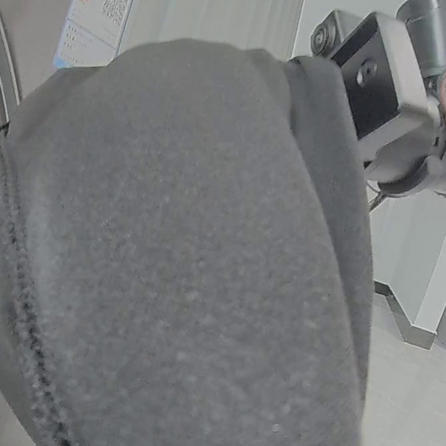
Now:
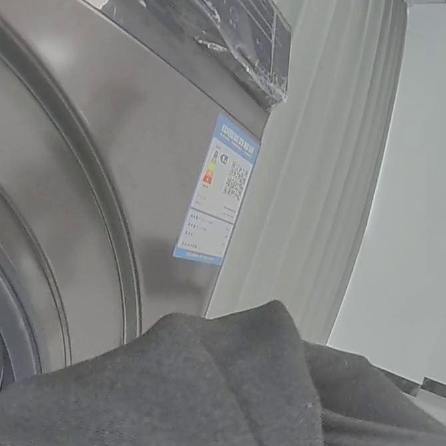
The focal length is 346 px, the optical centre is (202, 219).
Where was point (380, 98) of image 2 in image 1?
[286, 1]
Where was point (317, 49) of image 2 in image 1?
out of view
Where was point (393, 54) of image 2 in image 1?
out of view
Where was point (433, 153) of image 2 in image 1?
hidden
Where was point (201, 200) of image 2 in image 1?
[79, 14]
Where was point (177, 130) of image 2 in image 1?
out of view
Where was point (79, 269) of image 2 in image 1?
out of view
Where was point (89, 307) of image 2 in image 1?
out of view
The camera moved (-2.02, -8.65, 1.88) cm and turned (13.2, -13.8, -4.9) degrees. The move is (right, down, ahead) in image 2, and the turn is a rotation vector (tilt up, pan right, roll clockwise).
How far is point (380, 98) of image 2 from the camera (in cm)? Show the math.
Same point in image 1: (286, 1)
Lens distortion: too large to triangulate
Depth by eye ≈ 200.8 cm
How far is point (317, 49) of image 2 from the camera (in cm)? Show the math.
Same point in image 1: out of view, so can't triangulate
Depth by eye ≈ 120.7 cm
